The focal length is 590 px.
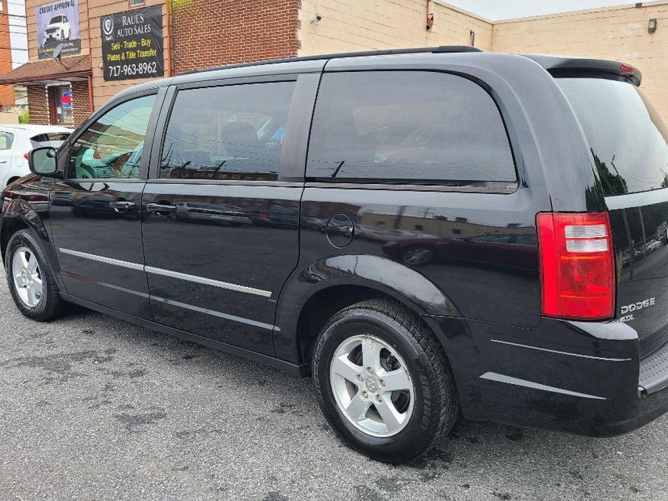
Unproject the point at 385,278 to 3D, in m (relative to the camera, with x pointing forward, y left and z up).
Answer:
(2.47, -0.22, -0.12)

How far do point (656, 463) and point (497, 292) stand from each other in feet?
4.12

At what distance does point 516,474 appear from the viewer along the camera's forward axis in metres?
2.57

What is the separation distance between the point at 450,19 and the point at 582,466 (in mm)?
15487

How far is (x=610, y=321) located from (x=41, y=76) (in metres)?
19.4

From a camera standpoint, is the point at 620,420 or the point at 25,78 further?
the point at 25,78

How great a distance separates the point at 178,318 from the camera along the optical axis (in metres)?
3.51

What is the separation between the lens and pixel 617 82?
105 inches

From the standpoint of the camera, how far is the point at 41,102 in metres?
19.8

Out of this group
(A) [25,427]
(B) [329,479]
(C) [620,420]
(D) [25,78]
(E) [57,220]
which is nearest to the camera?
(C) [620,420]

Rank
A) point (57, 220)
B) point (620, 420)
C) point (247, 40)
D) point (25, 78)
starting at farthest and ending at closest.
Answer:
point (25, 78), point (247, 40), point (57, 220), point (620, 420)

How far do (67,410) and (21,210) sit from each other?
2089 millimetres

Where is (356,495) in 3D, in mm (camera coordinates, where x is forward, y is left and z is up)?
(2433, -95, -1016)

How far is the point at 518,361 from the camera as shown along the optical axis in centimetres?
221

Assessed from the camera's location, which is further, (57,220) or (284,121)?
(57,220)

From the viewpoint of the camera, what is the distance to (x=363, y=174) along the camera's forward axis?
2.63 m

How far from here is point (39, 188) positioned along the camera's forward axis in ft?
14.7

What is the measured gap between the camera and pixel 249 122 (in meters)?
3.15

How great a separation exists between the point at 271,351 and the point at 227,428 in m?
0.44

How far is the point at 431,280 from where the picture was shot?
7.77 ft

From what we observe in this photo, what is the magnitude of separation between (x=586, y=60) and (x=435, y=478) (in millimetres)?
1899

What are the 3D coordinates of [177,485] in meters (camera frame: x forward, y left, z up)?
(2.51, 0.66, -1.00)

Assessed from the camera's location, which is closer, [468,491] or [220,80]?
[468,491]
